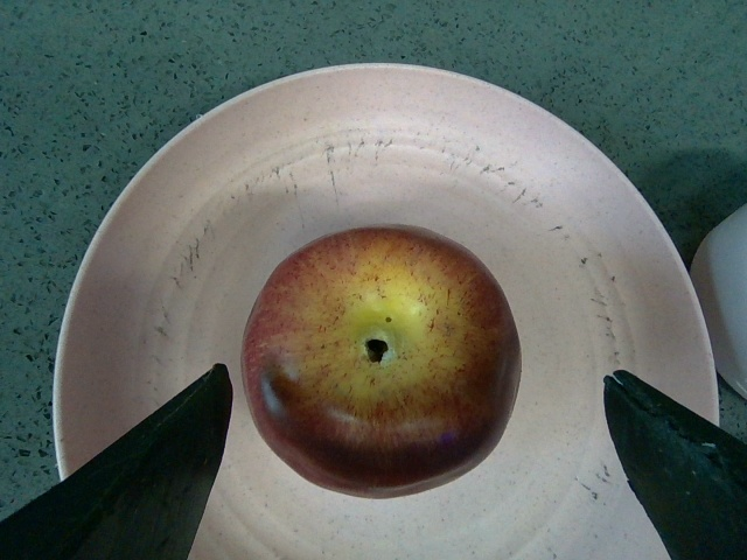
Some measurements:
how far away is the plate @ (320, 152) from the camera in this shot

About 19.2 centimeters.

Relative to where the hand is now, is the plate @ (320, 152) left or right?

Left.

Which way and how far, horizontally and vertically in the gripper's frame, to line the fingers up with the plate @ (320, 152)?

3.0 centimeters to the left and 2.1 centimeters up.

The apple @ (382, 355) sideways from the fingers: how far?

0.7 centimeters to the left.

